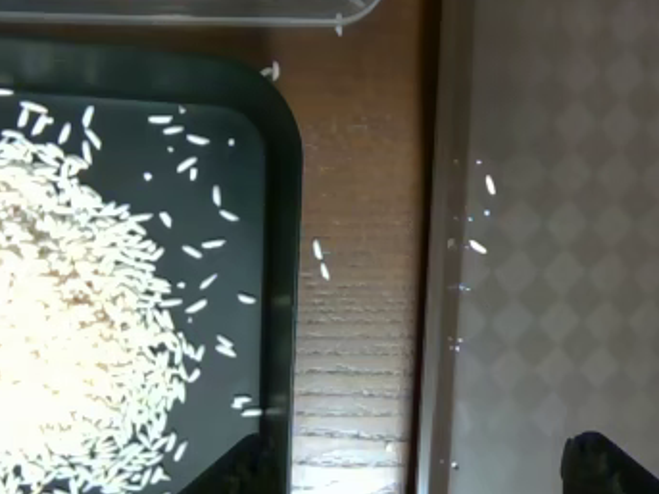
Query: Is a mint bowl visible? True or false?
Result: false
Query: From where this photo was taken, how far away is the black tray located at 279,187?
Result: about 20.5 cm
